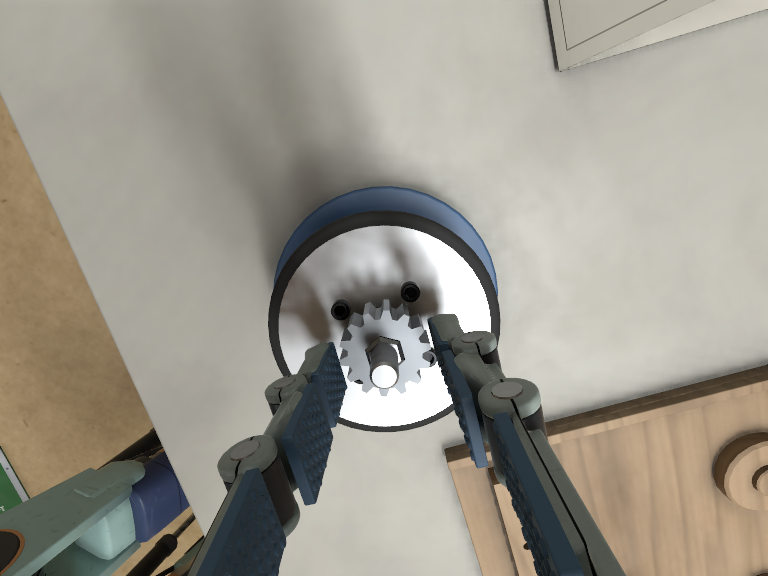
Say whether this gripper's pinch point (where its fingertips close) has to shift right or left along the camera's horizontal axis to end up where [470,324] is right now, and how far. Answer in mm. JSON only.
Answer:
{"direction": "right", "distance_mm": 44}

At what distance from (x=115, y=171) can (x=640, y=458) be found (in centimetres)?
42.6

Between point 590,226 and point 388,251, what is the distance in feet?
0.510

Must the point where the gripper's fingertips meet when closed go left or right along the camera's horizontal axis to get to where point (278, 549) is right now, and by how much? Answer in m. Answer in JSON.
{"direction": "left", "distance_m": 0.028}

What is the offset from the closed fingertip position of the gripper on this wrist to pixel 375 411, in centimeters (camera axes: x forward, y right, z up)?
(5.7, -0.6, -3.3)

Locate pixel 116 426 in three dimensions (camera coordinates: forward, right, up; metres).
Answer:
(1.285, -0.856, -0.443)

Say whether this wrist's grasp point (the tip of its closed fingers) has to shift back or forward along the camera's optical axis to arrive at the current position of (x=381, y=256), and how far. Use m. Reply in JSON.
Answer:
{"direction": "forward", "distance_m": 0.036}

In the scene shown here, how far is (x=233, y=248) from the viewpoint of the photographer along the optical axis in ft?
0.908

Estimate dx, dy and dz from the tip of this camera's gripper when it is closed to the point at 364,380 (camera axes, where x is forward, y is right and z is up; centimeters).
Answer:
(1.9, -1.0, -0.7)

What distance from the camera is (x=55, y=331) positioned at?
1209 mm

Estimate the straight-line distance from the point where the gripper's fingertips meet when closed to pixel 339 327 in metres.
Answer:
0.053

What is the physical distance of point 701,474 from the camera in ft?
1.008

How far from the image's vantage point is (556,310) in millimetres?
286

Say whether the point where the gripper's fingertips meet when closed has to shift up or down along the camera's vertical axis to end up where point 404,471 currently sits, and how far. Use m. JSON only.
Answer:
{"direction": "down", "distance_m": 0.110}

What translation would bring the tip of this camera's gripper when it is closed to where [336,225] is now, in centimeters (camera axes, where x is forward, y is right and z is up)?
(3.6, -2.5, 6.7)

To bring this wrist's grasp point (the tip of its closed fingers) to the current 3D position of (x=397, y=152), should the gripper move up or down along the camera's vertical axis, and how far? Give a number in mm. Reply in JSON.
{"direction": "up", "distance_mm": 123}

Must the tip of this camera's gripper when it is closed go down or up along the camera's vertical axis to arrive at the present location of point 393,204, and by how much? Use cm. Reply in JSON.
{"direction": "up", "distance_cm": 8.8}

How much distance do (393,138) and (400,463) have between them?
0.242m

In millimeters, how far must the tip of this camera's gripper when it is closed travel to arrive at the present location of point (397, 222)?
77

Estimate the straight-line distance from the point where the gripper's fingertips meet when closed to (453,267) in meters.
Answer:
0.068
